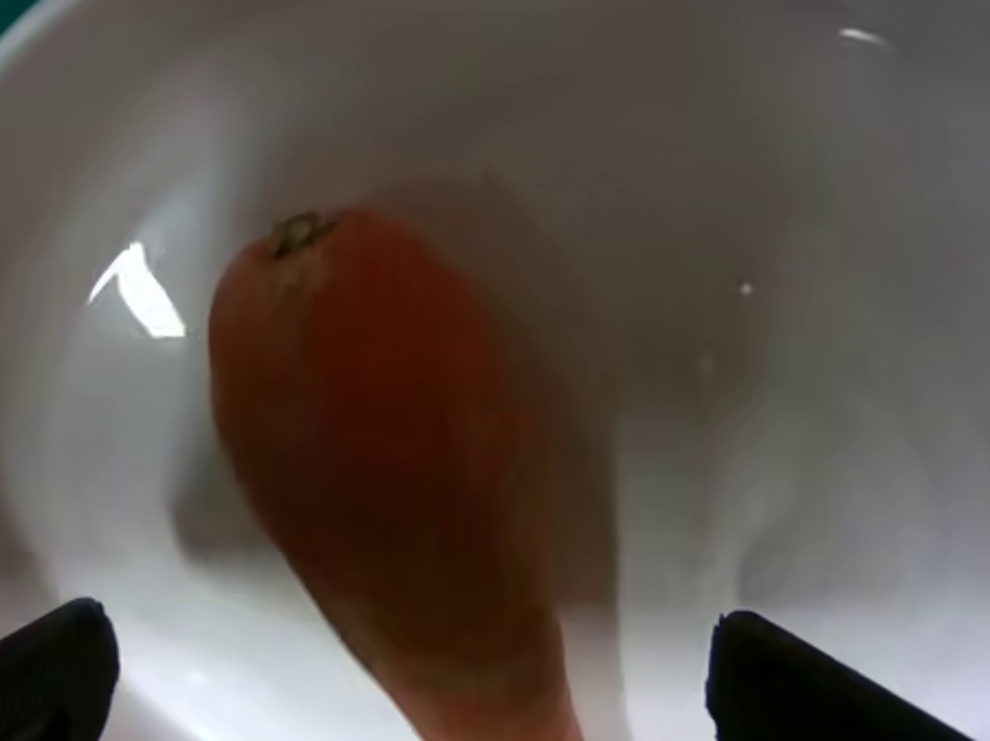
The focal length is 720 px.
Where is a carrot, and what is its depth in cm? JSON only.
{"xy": [392, 495], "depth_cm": 8.9}
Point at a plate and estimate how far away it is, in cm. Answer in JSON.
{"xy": [852, 319], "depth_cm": 8.9}
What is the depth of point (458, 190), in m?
0.085
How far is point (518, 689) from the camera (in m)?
0.104
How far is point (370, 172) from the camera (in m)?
0.084
